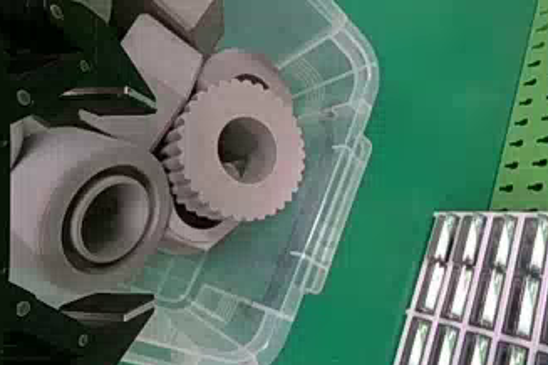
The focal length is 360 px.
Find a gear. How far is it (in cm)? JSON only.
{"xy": [237, 133], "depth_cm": 30.1}
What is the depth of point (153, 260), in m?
0.331
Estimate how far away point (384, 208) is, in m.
0.519
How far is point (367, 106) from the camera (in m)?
0.301
